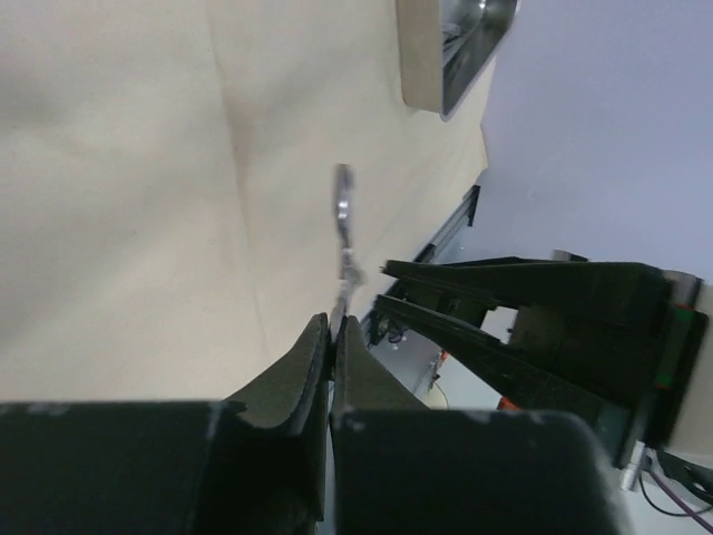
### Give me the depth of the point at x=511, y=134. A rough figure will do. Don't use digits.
seven hundred sixty-eight millimetres

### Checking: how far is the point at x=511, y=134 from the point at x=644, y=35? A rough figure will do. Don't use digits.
two hundred twenty-six millimetres

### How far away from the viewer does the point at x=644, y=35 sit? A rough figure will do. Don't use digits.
five hundred ninety-nine millimetres

